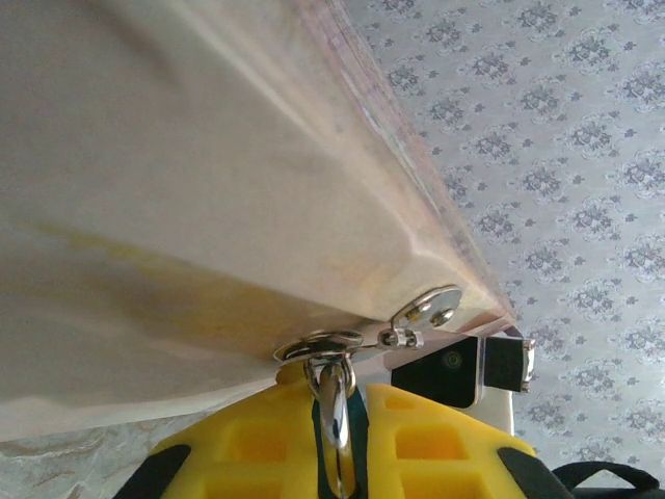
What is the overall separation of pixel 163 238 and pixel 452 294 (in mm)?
53

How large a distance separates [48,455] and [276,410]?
5.99 inches

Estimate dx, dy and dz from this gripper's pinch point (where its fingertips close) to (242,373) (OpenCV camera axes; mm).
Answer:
(-24, -5, 5)

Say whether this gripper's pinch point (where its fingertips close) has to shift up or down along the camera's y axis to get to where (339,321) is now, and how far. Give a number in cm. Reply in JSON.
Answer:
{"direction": "up", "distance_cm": 2.2}

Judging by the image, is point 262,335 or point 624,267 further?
point 624,267

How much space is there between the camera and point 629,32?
54.7 centimetres

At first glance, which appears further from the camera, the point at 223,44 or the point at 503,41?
the point at 503,41

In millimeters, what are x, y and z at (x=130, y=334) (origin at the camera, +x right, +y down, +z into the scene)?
(-35, 14, 69)

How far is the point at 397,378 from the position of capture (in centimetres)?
19.6

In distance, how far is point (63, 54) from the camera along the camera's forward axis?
0.109ft

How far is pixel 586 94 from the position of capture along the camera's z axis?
22.28 inches

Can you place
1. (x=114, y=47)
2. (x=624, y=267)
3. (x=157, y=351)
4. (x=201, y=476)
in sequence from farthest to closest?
(x=624, y=267)
(x=157, y=351)
(x=201, y=476)
(x=114, y=47)

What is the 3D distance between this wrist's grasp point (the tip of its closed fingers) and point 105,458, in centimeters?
16.4

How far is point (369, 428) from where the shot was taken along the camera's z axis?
0.070 m

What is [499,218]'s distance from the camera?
60.9cm

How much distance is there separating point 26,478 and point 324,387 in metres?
0.163

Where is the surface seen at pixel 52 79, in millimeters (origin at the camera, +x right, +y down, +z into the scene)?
(-24, -14, 34)

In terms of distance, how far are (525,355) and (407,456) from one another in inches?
5.41

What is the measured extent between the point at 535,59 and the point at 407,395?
643 millimetres

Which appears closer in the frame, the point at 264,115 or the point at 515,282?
the point at 264,115

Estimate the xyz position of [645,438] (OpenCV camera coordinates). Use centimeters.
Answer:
(44.0, 26.9, 57.6)

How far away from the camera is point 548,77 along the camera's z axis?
0.577 metres

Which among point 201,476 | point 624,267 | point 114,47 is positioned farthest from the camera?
point 624,267

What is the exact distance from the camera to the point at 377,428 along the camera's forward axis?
68mm

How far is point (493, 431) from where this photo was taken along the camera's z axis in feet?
0.219

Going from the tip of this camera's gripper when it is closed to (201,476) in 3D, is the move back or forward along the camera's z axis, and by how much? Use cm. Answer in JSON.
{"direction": "back", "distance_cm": 3.6}

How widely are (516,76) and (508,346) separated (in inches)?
21.06
